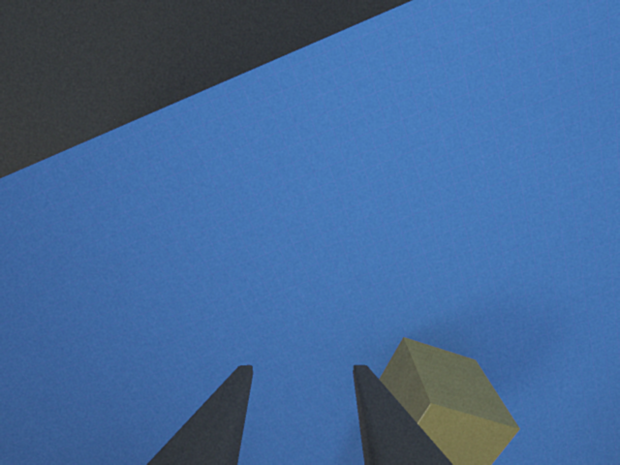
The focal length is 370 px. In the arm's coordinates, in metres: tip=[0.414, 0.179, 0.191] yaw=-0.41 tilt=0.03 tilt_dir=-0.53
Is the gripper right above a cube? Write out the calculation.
Cube: at (450, 402)
Where the gripper would land: (301, 239)
Gap right in the image ≈ 0.080 m
Gap up in the image ≈ -0.076 m
Image right, in the arm's axes = (cos(yaw), sin(yaw)) = (cos(-0.41), sin(-0.41)) = (0.917, -0.399)
Image up, in the arm's axes = (-sin(yaw), cos(yaw)) = (0.399, 0.917)
Move = gap right × image right + gap up × image up = 0.080 × (0.917, -0.399) + (-0.076) × (0.399, 0.917) = (0.043, -0.102) m
Goal = tip + move = (0.414, 0.179) + (0.043, -0.102) = (0.457, 0.077) m
Length of the move = √(0.043² + (-0.102)²) = 0.111 m
Lined up (within 0.02 m)? 0.111 ≥ 0.02, so no
